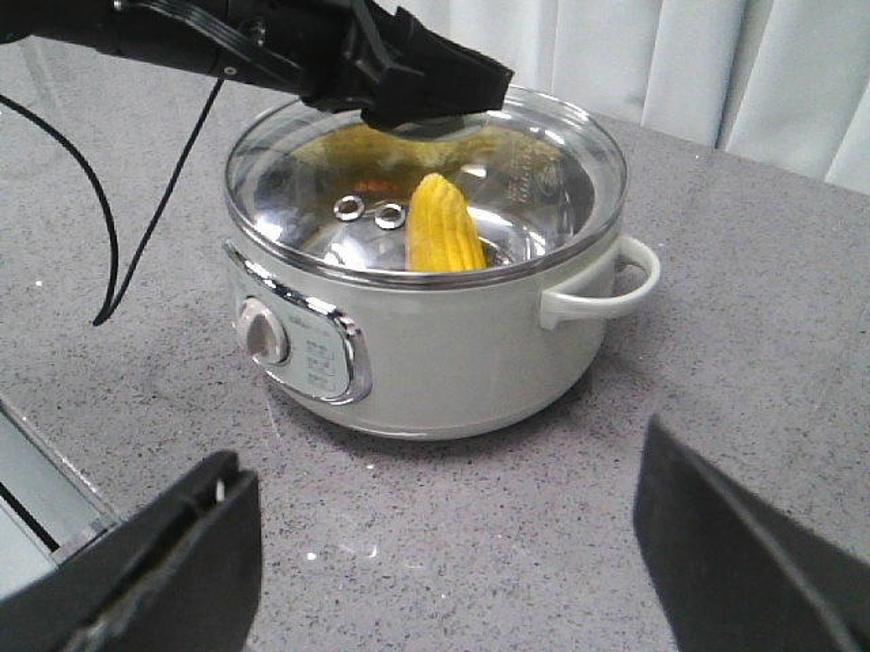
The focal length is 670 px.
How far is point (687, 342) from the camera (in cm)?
48.5
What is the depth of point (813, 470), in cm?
40.0
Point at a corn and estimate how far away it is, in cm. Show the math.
Pixel: (442, 243)
Opposite edges: (406, 223), (472, 221)
Apparent size = √((472 − 406)² + (223 − 221)²) = 66 px
Actual size ≈ 4.4 cm
Distance = focal length × actual size / apparent size = 670 × 4.4 / 66 = 44.7 cm
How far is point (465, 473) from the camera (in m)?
0.399
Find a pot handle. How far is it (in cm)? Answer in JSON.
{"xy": [560, 306], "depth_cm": 33.5}
